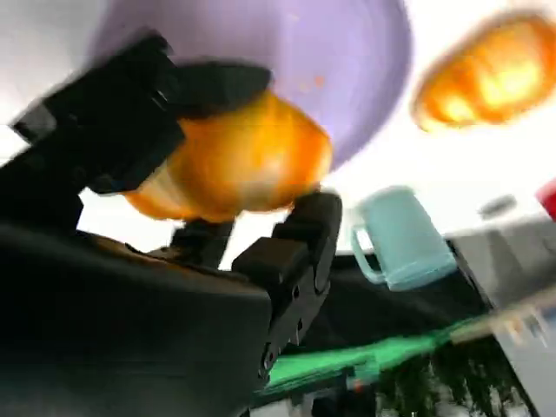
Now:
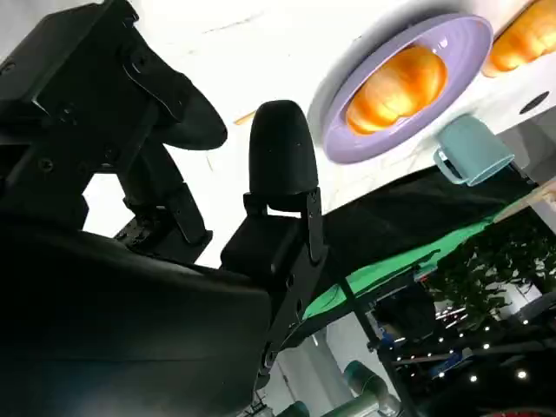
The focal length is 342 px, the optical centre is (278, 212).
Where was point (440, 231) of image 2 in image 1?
[374, 336]
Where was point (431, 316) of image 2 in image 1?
out of view
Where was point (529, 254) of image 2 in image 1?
[485, 383]
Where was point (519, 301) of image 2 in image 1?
out of view
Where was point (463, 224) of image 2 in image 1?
[403, 334]
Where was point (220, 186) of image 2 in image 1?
out of view
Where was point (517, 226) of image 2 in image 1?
[477, 348]
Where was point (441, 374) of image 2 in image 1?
out of view
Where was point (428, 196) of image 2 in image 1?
[370, 290]
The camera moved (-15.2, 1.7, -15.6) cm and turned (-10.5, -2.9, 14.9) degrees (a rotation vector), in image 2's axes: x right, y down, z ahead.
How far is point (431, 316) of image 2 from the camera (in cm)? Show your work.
Match in image 1: out of view, so can't triangulate
Estimated depth: about 287.8 cm
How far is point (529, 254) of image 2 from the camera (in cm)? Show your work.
Match in image 1: (485, 383)
Lens distortion: small
Corrected for the turn = (485, 383) rotated by (10.5, 2.9, -14.9) degrees = (525, 258)
Disparity in x = 525 - 529 = -4 px, too small to triangulate
Estimated depth: about 321.2 cm
